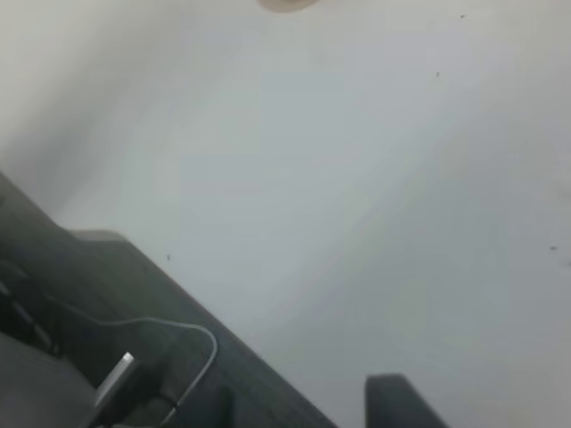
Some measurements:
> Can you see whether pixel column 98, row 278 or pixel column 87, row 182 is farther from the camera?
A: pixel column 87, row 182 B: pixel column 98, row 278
B
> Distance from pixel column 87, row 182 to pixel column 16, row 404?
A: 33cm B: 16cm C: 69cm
C
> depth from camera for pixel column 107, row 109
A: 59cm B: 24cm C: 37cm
A
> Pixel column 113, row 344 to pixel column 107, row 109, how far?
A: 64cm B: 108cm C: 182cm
B
